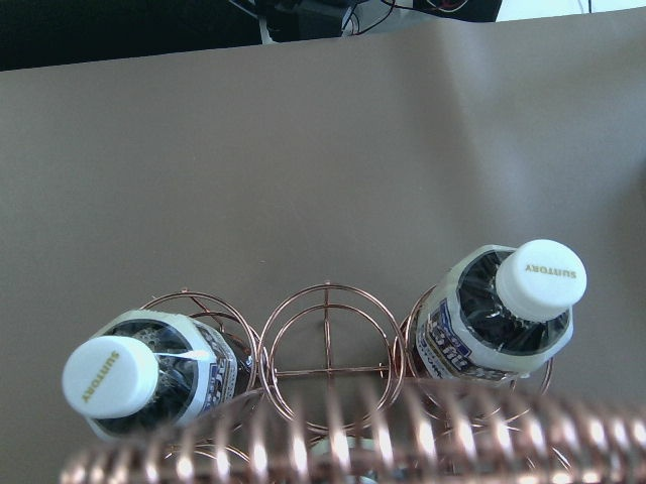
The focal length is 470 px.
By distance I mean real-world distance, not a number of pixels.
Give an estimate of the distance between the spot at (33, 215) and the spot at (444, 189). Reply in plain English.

The distance from the spot at (33, 215) to the spot at (444, 189) is 0.379 metres.

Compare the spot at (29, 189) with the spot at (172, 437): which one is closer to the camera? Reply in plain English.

Between the spot at (172, 437) and the spot at (29, 189), the nearer to the camera turns out to be the spot at (172, 437).

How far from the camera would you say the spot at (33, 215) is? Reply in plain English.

The camera sees the spot at (33, 215) at a depth of 0.428 metres.

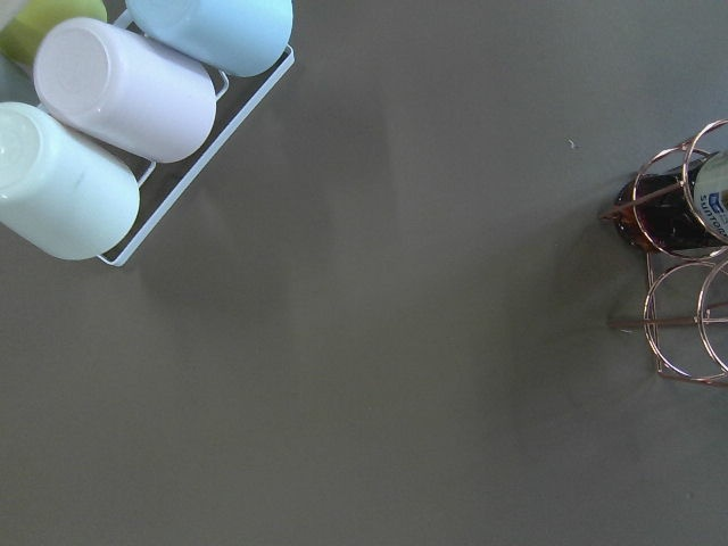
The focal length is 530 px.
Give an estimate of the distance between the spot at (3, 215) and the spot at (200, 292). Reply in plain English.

The distance from the spot at (3, 215) to the spot at (200, 292) is 0.165 metres.

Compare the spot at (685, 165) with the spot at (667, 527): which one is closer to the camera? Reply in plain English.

Between the spot at (667, 527) and the spot at (685, 165), the nearer to the camera turns out to be the spot at (685, 165).

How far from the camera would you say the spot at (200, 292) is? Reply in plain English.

The camera sees the spot at (200, 292) at a depth of 0.420 metres.

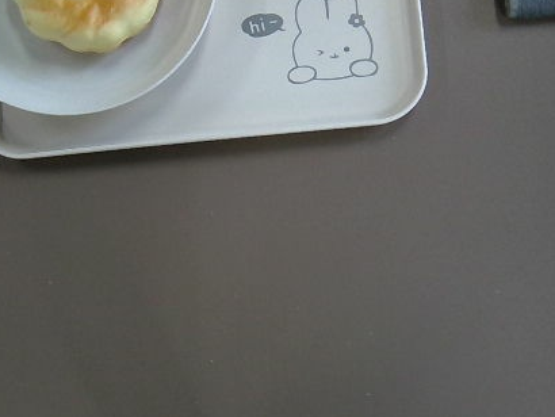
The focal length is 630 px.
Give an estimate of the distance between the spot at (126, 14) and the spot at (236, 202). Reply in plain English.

The distance from the spot at (126, 14) to the spot at (236, 202) is 0.142 metres.

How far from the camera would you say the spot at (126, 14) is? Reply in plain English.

The camera sees the spot at (126, 14) at a depth of 0.406 metres.

